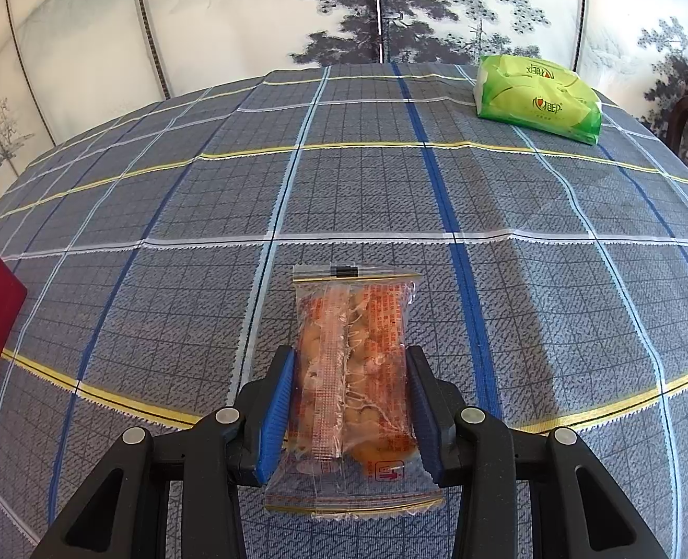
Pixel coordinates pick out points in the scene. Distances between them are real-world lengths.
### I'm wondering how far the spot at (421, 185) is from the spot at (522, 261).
It comes to 85 millimeters.

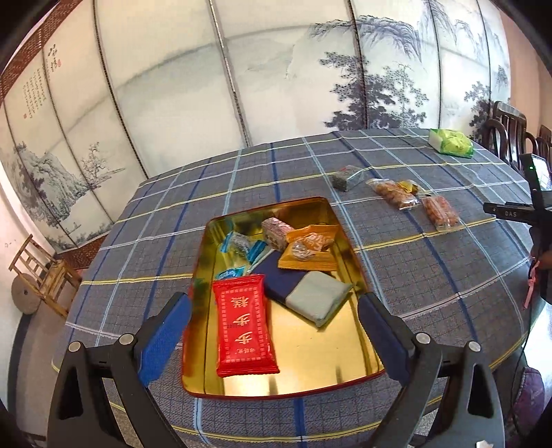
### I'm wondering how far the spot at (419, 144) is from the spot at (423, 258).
It comes to 465 millimeters.

